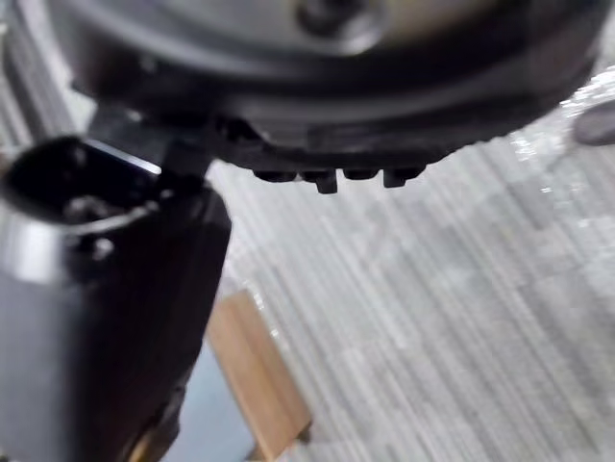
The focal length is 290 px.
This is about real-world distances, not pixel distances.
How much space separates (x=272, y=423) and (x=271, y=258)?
1.948 feet

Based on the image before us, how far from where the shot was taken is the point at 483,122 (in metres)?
0.05

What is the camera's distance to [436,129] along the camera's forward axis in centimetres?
4.8

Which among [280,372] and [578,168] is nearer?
[578,168]

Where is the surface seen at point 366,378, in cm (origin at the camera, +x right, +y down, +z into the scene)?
(17.3, 46.1, 95.6)

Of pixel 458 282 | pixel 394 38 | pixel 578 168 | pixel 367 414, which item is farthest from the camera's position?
pixel 367 414

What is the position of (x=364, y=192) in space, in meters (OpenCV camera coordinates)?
(0.142, -0.122, 0.808)

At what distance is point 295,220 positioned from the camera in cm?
99.5

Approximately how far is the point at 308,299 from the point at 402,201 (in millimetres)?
492

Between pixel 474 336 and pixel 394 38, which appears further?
pixel 474 336

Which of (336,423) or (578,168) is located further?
(336,423)

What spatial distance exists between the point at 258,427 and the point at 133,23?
1.21 metres

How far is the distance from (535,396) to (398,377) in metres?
0.34

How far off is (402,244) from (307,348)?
567 millimetres

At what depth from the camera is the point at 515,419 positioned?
71.5 centimetres

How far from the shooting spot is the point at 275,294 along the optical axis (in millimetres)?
1149

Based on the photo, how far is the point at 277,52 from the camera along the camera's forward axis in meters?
0.04

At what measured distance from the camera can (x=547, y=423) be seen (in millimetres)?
674

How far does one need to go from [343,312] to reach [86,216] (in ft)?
3.12

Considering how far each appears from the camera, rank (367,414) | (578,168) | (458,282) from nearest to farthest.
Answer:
(578,168) → (458,282) → (367,414)

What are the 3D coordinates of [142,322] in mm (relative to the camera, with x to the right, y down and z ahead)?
(-29, 15, 50)

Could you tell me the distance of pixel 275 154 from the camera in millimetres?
67

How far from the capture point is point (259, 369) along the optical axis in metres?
1.12
